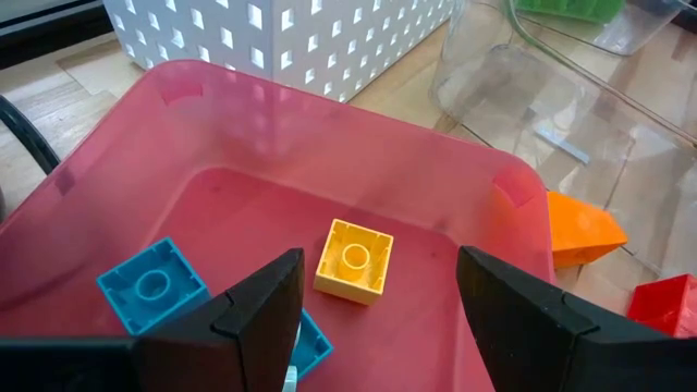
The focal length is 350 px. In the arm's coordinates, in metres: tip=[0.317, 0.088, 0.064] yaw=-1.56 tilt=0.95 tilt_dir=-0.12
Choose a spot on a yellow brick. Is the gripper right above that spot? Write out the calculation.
Yellow brick: pixel (354, 259)
Going straight down, the gripper lands at: (344, 325)
Offset right in the picture ≈ 0.001 m
Offset up in the picture ≈ 0.027 m
Picture right, in the arm's axes = (cos(yaw), sin(yaw)) = (cos(-1.56), sin(-1.56)) = (0.011, -1.000)
Picture up, in the arm's axes = (-sin(yaw), cos(yaw)) = (1.000, 0.011)
Move = offset right · picture right + offset up · picture up = 0.001 · (0.011, -1.000) + 0.027 · (1.000, 0.011) = (0.027, -0.001) m
Goal = tip + move = (0.317, 0.088) + (0.027, -0.001) = (0.344, 0.087) m
Distance to move = √(0.027² + (-0.001)²) = 0.027 m
Lined up (within 0.02 m)? 0.027 ≥ 0.02, so no
